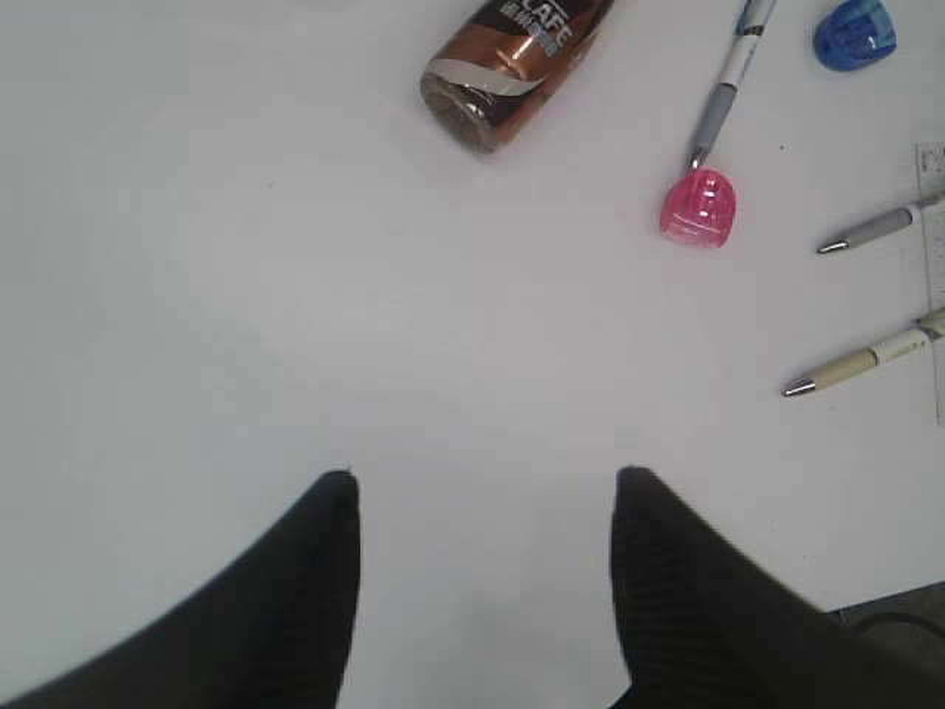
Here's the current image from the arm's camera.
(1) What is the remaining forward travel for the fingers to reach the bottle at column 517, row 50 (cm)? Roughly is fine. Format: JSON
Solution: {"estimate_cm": 28}
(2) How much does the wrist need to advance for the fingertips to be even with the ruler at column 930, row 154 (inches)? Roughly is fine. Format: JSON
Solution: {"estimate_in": 13}
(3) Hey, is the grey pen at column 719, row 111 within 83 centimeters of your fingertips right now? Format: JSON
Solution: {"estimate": true}
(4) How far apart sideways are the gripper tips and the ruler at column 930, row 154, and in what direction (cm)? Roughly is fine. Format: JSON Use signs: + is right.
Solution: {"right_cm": 26}
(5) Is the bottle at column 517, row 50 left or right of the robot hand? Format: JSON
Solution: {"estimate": "right"}
